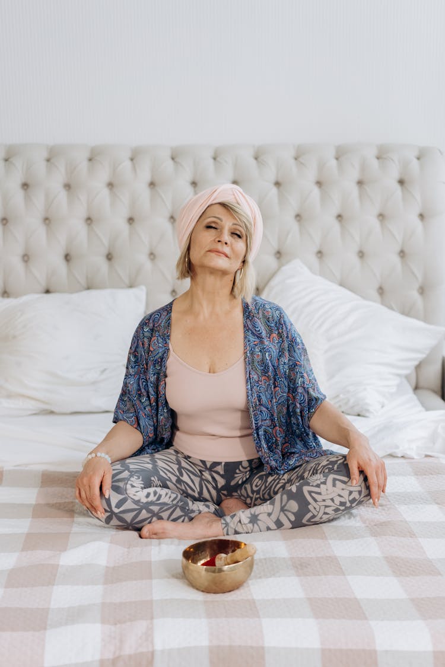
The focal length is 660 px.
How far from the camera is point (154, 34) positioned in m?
2.73

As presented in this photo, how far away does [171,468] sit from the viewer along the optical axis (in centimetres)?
171

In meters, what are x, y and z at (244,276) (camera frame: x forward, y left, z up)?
(1.83, -0.06, 0.16)

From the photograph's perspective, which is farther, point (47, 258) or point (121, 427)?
point (47, 258)

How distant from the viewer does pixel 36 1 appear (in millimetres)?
2703

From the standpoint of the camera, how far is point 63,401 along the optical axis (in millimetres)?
2285

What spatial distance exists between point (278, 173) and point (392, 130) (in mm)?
556

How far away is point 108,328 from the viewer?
96.4 inches

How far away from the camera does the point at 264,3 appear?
2.72 metres

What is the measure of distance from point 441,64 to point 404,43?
0.18 metres

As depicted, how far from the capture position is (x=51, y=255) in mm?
2684

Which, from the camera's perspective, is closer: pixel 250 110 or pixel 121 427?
pixel 121 427

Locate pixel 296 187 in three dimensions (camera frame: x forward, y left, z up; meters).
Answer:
(2.69, -0.30, 0.60)

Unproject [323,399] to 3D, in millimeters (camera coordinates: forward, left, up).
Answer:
(1712, -261, -171)

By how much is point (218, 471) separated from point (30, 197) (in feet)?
5.00

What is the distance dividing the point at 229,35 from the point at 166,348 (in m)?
1.61

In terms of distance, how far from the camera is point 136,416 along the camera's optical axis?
1795 mm

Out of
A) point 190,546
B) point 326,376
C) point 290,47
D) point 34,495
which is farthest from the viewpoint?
point 290,47

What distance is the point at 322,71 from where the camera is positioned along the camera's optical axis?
9.11 ft

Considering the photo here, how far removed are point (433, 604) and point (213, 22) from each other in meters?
2.39

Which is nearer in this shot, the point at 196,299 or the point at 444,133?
the point at 196,299

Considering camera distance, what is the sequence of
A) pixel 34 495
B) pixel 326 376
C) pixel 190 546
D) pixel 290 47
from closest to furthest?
pixel 190 546 < pixel 34 495 < pixel 326 376 < pixel 290 47

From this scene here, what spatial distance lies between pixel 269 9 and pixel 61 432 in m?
1.92
